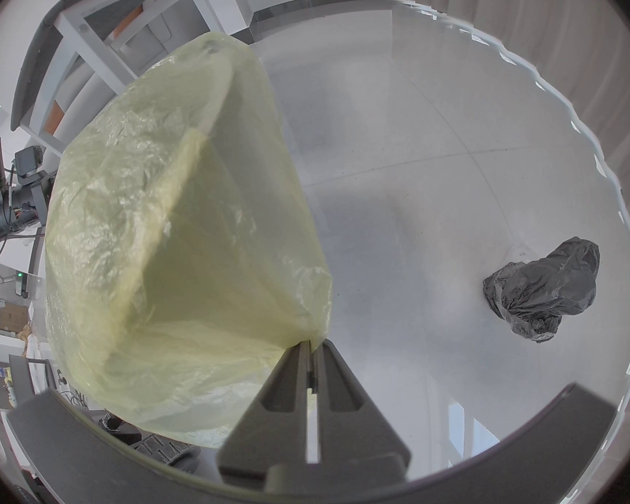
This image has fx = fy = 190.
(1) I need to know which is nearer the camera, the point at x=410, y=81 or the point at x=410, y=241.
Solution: the point at x=410, y=241
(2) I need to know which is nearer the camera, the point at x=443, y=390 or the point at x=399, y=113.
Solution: the point at x=443, y=390
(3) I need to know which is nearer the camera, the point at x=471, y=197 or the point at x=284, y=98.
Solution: the point at x=471, y=197
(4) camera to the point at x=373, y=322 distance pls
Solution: 24.2 cm
